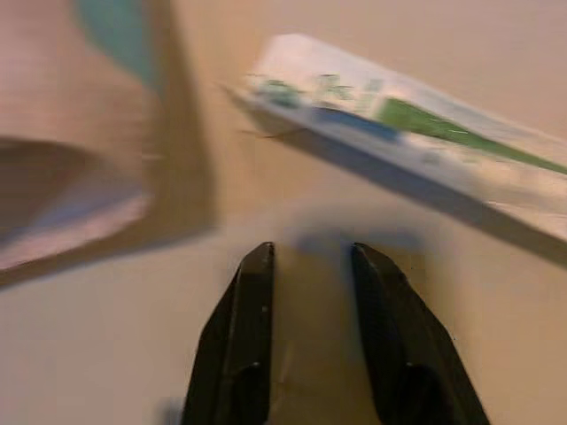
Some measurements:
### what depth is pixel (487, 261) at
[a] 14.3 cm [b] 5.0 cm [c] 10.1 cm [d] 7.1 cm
[c] 10.1 cm

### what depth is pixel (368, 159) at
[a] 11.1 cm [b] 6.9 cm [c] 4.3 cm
[a] 11.1 cm

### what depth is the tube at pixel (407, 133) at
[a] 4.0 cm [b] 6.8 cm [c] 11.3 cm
[c] 11.3 cm

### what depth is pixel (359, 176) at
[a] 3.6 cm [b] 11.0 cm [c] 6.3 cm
[b] 11.0 cm

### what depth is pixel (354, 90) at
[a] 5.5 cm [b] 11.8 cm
[b] 11.8 cm

